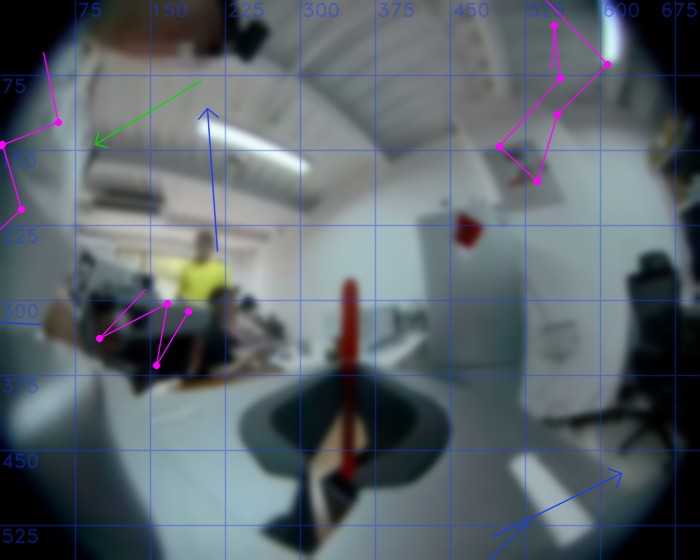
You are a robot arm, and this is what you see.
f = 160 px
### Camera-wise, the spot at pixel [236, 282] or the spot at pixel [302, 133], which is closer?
spot at pixel [302, 133]

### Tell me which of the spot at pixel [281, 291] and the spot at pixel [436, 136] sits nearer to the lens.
spot at pixel [436, 136]

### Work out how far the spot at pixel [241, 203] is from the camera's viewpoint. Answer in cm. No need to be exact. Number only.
253

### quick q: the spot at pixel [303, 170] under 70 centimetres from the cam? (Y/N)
N.

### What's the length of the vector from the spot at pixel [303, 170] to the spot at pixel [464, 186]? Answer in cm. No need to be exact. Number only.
163

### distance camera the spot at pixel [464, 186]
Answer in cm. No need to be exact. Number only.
125

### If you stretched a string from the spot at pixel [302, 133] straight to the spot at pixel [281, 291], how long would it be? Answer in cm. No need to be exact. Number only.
274

